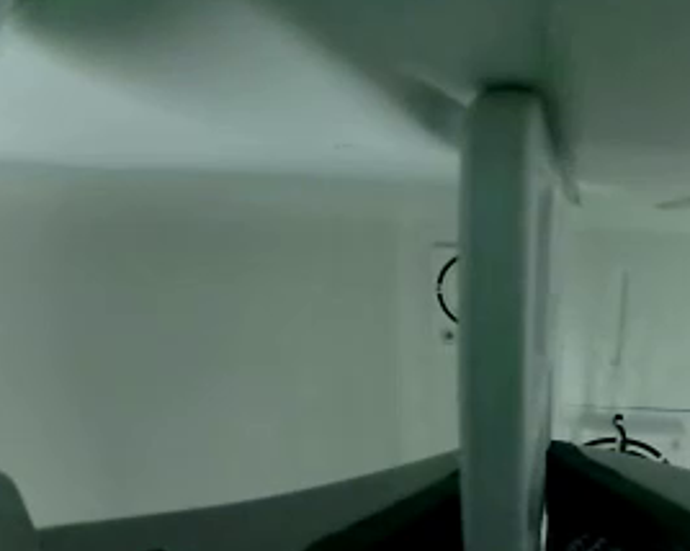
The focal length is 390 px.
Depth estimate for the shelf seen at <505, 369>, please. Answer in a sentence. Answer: The shelf seen at <505, 369> sits 59 mm from the camera.
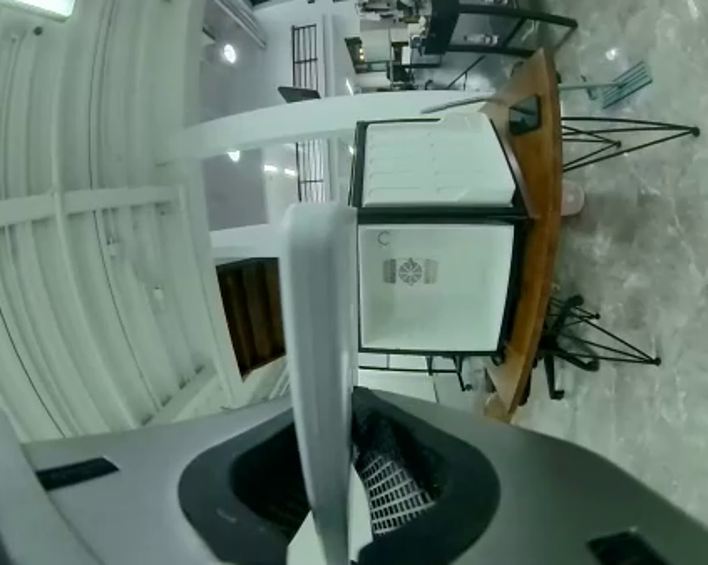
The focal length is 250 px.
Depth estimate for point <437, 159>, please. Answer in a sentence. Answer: Point <437, 159> sits 593 mm from the camera.
